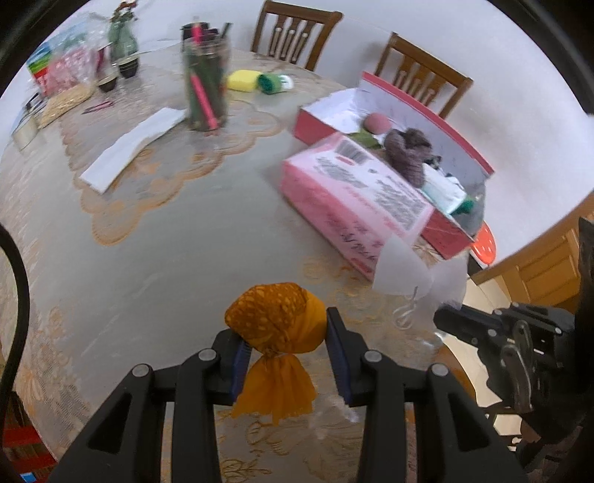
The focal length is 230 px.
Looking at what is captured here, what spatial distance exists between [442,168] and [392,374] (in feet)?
1.27

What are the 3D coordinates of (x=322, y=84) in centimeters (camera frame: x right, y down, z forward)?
(8.0, -38.3, 40.8)

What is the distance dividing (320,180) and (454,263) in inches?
5.10

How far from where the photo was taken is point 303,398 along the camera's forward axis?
0.10 meters

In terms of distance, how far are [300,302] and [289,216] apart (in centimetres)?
14.8

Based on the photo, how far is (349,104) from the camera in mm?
340

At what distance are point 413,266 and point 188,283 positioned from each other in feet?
0.59

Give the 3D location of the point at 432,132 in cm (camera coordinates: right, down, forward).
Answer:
(23.7, -19.7, 27.7)

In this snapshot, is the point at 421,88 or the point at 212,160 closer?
the point at 212,160

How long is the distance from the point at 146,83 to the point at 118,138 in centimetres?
23.5

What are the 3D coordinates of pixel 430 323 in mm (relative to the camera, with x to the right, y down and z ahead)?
(106, 51, 139)

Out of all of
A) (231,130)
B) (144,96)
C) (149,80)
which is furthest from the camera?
(149,80)

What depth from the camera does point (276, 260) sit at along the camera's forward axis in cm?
21.0

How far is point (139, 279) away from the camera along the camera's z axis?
0.584 feet

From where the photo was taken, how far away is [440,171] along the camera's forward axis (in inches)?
12.39

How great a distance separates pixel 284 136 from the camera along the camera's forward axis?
0.29 m

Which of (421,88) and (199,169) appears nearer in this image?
(199,169)

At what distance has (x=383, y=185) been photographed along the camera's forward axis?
0.686 feet

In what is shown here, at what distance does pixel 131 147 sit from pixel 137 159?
19mm

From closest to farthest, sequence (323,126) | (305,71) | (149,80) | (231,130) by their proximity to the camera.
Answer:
(323,126)
(231,130)
(149,80)
(305,71)

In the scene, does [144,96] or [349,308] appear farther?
[144,96]

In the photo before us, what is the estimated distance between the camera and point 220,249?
20.5 centimetres

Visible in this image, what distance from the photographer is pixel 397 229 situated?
0.17m
